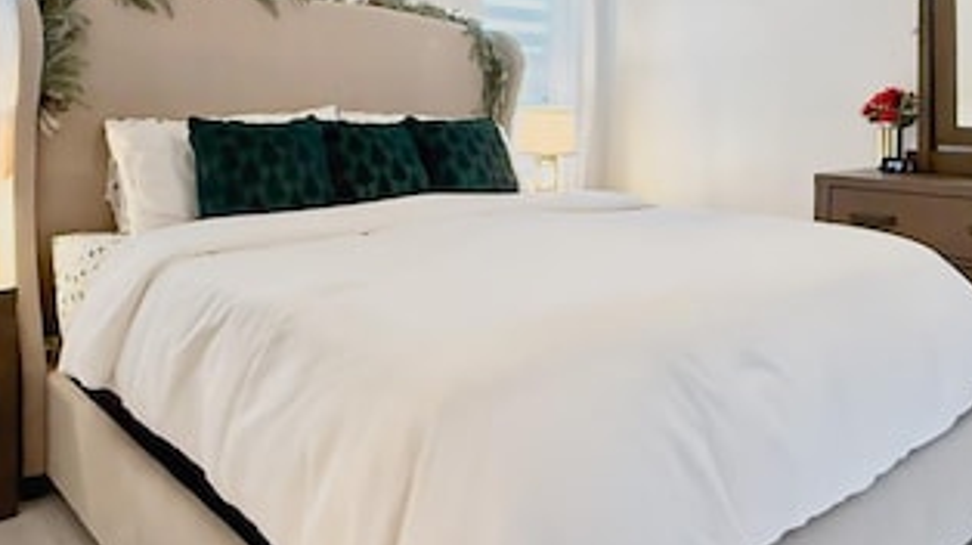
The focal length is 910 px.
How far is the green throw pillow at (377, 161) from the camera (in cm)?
293.6
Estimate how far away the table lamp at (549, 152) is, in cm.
407.0
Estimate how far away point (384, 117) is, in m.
3.355
